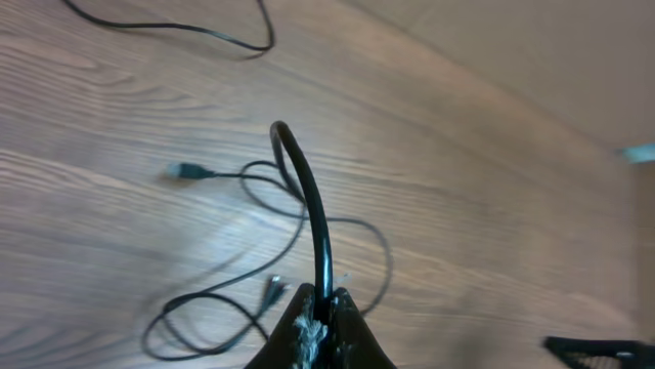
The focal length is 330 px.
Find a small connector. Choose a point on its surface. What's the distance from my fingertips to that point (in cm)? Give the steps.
Where the fingertips would meet: at (325, 302), depth ~ 9.5 cm
Small connector: at (185, 170), depth ~ 40.5 cm
Ahead = object depth - fingertip depth = 40.5 - 9.5 = 31.0 cm
Right of the fingertips ~ -17.3 cm
Down from the fingertips ~ -5.1 cm
Total distance = sqrt(ahead**2 + right**2 + down**2) = sqrt(31.0**2 + (-17.3)**2 + (-5.1)**2) = 35.9 cm
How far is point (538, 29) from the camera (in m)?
0.533
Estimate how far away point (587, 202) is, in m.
0.758
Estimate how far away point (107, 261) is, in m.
0.359
